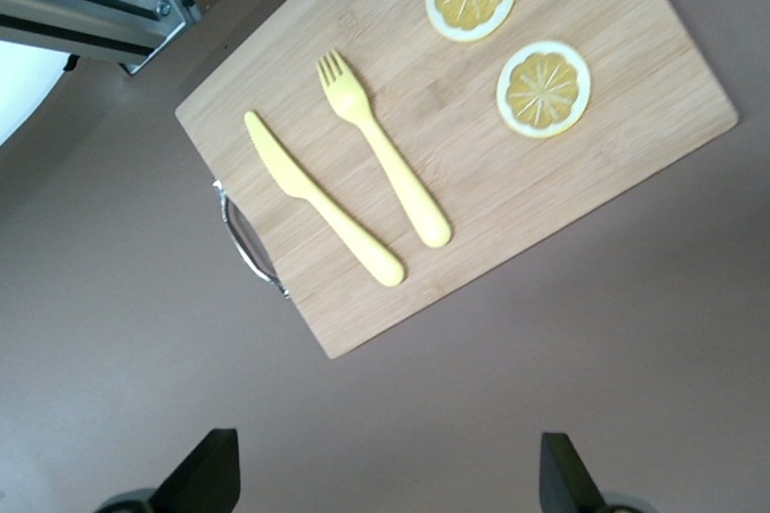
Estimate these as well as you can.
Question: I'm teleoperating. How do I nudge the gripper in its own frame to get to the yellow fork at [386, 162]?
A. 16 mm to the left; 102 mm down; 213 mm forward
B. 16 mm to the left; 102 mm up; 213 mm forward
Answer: B. 16 mm to the left; 102 mm up; 213 mm forward

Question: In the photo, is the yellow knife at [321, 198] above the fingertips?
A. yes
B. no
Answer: A. yes

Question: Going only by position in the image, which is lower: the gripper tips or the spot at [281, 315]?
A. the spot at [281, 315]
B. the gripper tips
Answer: B. the gripper tips

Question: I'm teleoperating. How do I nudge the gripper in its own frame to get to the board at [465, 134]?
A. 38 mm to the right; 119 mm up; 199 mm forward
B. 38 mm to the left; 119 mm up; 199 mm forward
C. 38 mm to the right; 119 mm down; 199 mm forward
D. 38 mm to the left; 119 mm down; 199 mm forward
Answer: A. 38 mm to the right; 119 mm up; 199 mm forward

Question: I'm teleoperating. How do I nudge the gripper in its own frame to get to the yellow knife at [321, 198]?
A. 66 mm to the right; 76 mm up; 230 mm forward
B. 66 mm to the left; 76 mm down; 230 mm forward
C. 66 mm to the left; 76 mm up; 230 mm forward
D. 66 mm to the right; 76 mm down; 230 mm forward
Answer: C. 66 mm to the left; 76 mm up; 230 mm forward

